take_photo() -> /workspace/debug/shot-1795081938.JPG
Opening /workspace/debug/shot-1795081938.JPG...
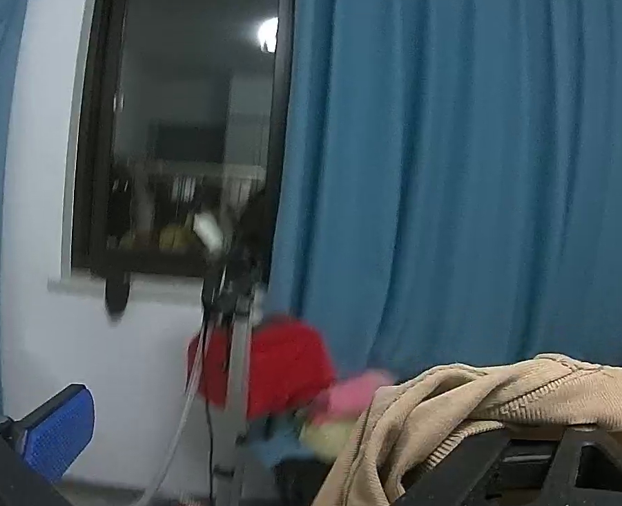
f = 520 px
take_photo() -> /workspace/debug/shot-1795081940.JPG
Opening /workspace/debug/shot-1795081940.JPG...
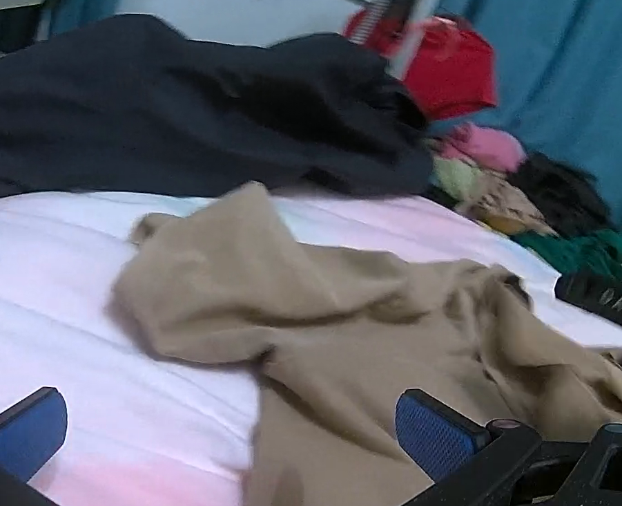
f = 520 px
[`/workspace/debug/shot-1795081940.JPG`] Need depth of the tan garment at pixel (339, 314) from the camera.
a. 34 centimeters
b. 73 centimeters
a.
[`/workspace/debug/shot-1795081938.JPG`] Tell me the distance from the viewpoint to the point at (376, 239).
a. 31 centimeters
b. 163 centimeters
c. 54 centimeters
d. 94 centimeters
b.
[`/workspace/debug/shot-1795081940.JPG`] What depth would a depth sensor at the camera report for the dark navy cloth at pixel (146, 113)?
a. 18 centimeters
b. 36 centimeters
b.
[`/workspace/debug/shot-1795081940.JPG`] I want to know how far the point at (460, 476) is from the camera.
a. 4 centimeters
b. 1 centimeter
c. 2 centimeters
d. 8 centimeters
d.
